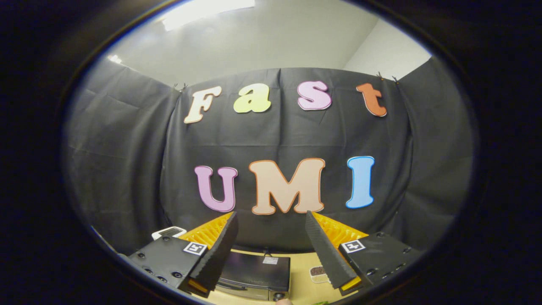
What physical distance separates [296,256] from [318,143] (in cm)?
69.3

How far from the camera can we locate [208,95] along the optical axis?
0.79 m

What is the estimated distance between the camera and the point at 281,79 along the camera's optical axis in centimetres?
72.4

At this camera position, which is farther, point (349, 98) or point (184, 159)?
point (184, 159)

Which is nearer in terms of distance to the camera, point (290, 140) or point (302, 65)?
point (290, 140)

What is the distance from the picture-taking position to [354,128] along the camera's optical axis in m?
0.63

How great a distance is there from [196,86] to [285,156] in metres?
0.94

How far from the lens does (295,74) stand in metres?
0.71

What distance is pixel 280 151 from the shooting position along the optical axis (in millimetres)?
668

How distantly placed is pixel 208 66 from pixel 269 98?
4.483 ft

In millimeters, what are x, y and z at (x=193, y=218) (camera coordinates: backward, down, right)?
(-697, 445, -517)

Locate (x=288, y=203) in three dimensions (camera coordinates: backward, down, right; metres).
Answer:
(-0.631, 0.247, 0.071)

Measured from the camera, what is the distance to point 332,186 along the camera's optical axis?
612 millimetres

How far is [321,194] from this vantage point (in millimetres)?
615

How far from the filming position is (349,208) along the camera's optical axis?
0.58 meters

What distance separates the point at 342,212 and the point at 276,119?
0.64 m

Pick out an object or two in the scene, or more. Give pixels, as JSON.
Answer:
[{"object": "light wooden table", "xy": [302, 286]}, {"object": "small white plate", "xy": [318, 274]}, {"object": "black toaster oven", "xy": [256, 275]}]
